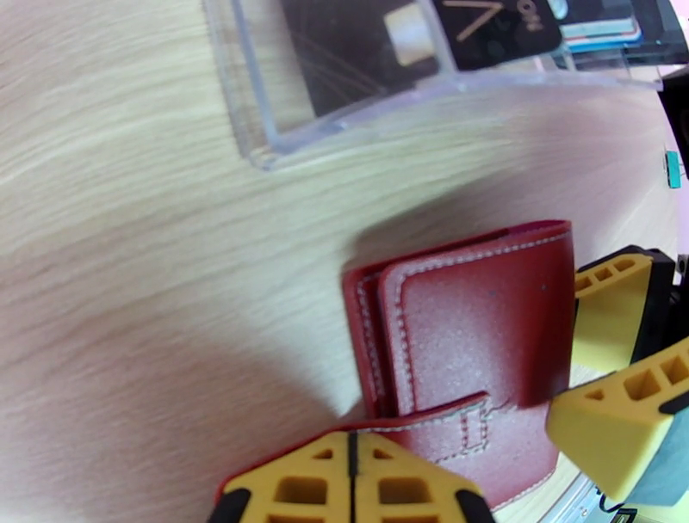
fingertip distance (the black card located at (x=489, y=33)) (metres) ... 0.099
